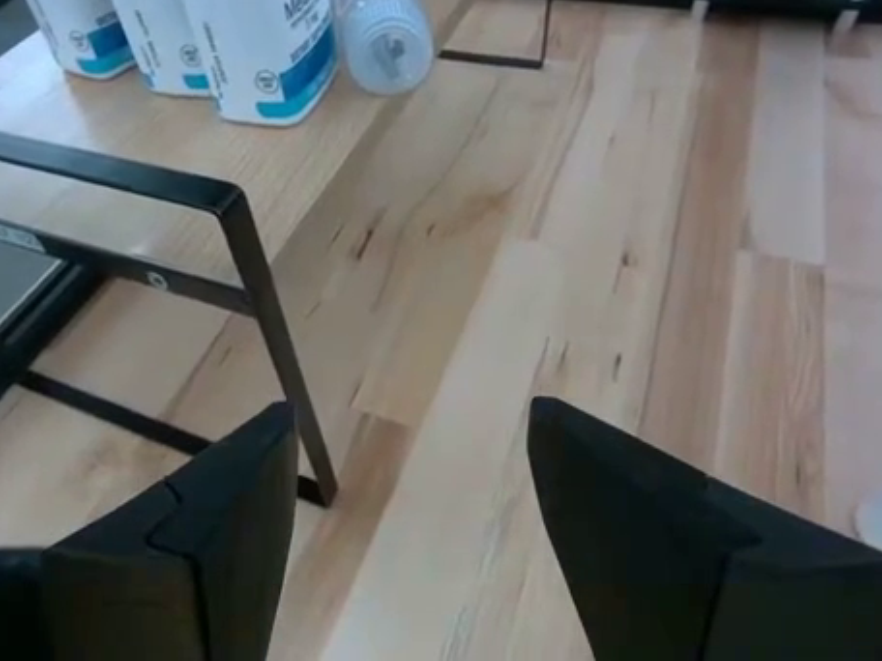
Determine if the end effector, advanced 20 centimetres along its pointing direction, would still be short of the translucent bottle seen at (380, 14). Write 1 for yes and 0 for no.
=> 0
